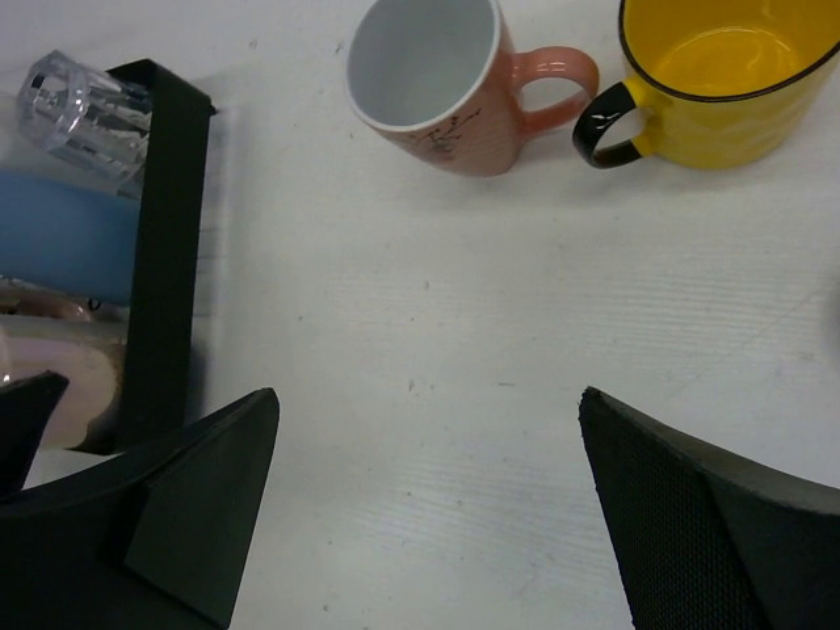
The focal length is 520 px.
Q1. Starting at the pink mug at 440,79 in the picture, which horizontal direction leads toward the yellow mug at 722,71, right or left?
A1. Right.

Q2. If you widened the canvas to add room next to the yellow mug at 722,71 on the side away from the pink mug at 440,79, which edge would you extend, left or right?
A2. Right.

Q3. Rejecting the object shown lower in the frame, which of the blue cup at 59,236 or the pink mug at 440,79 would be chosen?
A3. The pink mug.

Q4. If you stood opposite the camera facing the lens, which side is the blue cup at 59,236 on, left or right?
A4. Right.

